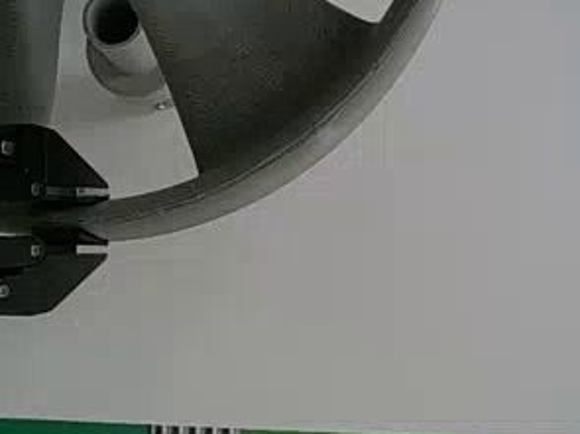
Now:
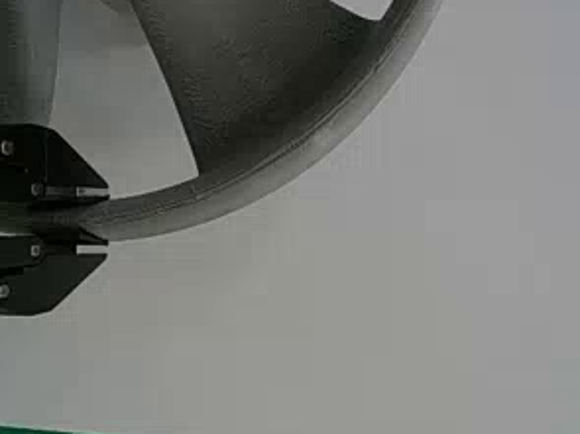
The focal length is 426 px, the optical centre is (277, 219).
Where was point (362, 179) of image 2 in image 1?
[305, 214]
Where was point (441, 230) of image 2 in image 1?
[365, 250]
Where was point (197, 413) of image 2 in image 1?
[182, 399]
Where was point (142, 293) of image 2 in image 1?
[137, 306]
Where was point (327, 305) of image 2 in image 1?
[281, 310]
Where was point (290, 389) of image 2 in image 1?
[254, 377]
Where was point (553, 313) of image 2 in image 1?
[450, 310]
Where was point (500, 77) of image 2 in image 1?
[403, 136]
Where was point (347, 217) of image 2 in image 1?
[294, 242]
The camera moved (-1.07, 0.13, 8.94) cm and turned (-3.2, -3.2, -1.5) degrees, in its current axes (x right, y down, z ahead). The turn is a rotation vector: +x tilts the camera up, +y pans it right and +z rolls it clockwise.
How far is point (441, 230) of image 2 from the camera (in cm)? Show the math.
In image 1: (365, 250)
Lens distortion: small
With the camera's turn undone = (365, 250) rotated by (3.2, 3.2, 1.5) degrees = (389, 229)
Parallax in x = 389 - 441 = -52 px
Pixels from centre = 389 - 277 = 112 px
Depth = (focal length * move right - pixels from centre * move ahead) / parallax = (426 * (-1.07) - 112 * 8.94) / (-52) = (-455.82 - 1001.28) / (-52) = -1457.1 / (-52) = 28.0 cm
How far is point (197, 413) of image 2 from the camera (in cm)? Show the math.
In image 1: (182, 399)
Lens distortion: small
With the camera's turn undone = (182, 399) rotated by (3.2, 3.2, 1.5) degrees = (204, 368)
Parallax in y = 368 - 413 = -45 px
Pixels from centre = 368 - 219 = 149 px
Depth = (focal length * move down - pixels from centre * move ahead) / parallax = (426 * 0.13 - 149 * 8.94) / (-45) = (55.38 - 1332.06) / (-45) = -1276.68 / (-45) = 28.4 cm
